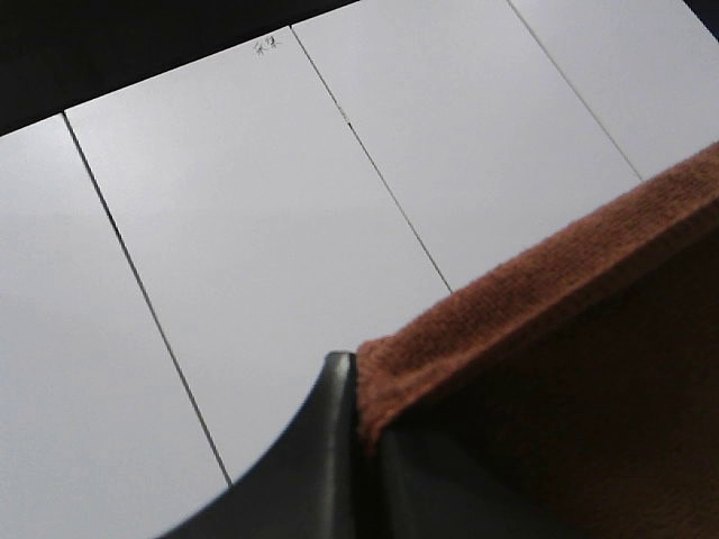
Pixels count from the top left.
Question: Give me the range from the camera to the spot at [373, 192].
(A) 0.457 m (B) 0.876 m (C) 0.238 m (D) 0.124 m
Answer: (B) 0.876 m

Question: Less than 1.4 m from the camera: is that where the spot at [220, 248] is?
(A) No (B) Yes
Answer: (B) Yes

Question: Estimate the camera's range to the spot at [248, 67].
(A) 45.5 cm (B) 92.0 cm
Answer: (B) 92.0 cm

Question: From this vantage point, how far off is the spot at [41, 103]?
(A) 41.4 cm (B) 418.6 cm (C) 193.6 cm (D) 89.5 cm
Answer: (C) 193.6 cm

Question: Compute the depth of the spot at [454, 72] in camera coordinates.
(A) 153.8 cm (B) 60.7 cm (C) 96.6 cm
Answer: (C) 96.6 cm

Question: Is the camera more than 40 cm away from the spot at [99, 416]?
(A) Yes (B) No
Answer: (A) Yes

